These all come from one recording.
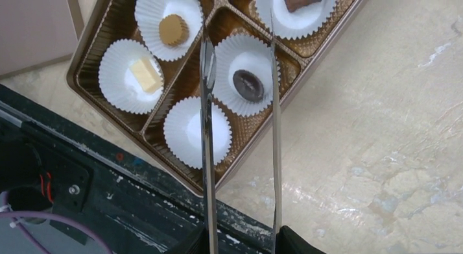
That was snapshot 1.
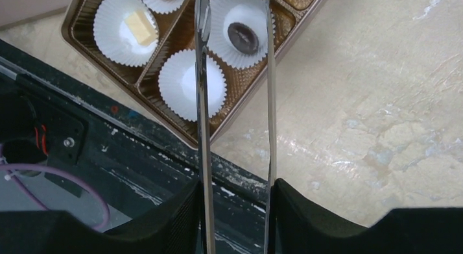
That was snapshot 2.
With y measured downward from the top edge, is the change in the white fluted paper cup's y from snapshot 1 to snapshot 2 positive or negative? negative
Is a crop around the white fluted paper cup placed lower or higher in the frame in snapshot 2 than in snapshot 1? higher
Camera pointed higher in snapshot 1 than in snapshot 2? yes
